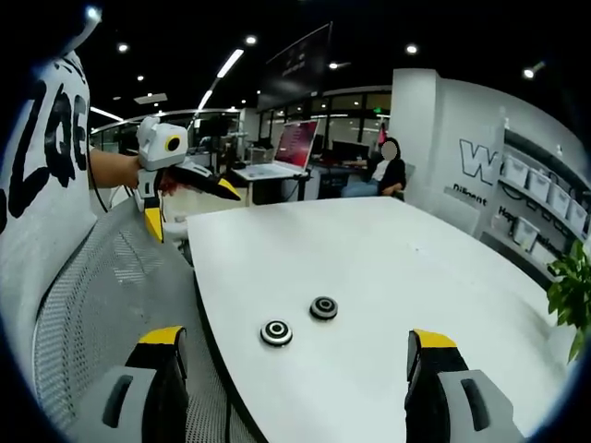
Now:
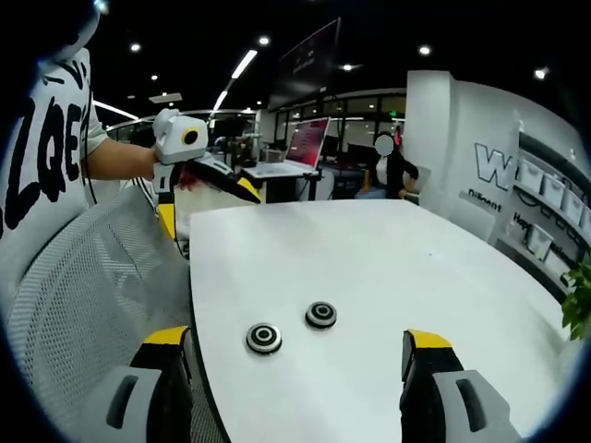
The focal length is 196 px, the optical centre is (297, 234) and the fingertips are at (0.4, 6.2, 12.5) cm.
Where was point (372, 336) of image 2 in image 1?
[371, 326]
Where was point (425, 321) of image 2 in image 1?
[418, 313]
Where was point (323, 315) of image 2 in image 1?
[326, 308]
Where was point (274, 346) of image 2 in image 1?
[286, 338]
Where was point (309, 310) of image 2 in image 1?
[313, 304]
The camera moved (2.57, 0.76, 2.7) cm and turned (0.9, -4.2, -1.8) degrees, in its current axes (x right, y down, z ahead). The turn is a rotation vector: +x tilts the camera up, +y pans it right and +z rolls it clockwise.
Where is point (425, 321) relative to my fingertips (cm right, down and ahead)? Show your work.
Same point in image 1: (418, 313)
Lens distortion: too large to triangulate
Estimated depth ~ 25.9 cm
Right of the camera ~ 21.9 cm
Down from the camera ~ 14.9 cm
From the fingertips = (right, down, depth) - fingertips = (21.9, 14.9, 25.9) - (0.4, 6.2, 12.5) = (21.5, 8.7, 13.4) cm
Between the fingers? no
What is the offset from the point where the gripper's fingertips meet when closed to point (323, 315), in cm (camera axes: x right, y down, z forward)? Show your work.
Same point in image 1: (326, 308)
Lens distortion: small
Corrected for the turn = (326, 308) rotated by (-0.9, 4.2, 1.8) degrees = (339, 314)
Shift in x = 339 - 323 = 16 px
Pixels from centre = 339 - 297 = 42 px
Depth = (focal length * move right - pixels from centre * move ahead) / shift = (196 * 2.57 - 42 * 2.7) / 16 = (503.72 - 113.4) / 16 = 390.32 / 16 = 24.4 cm
Right of the camera ~ 3.5 cm
Down from the camera ~ 10.7 cm
From the fingertips = (right, down, depth) - fingertips = (3.5, 10.7, 24.4) - (0.4, 6.2, 12.5) = (3.1, 4.5, 11.9) cm
Between the fingers? no
